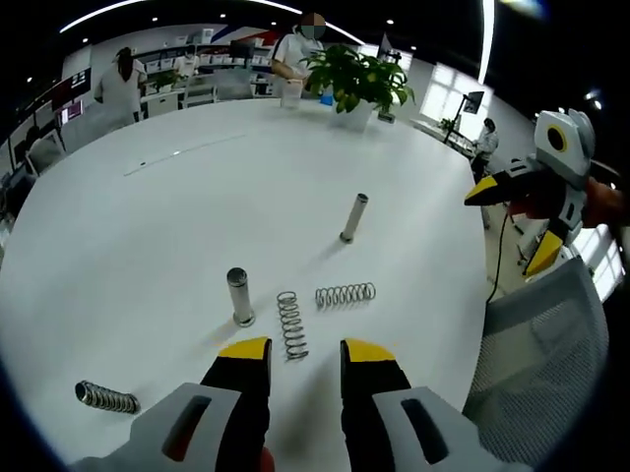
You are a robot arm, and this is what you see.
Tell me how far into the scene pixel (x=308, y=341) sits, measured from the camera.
Around 0.147 m
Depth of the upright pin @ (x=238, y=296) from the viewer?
Around 0.115 m
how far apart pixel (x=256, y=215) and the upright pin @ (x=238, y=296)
Around 0.137 m
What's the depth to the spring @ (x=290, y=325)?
Around 0.153 m
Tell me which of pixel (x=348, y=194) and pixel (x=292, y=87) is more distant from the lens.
Pixel (x=292, y=87)
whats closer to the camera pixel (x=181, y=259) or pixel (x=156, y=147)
Pixel (x=181, y=259)
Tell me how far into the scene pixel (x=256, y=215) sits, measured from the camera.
Around 0.235 m
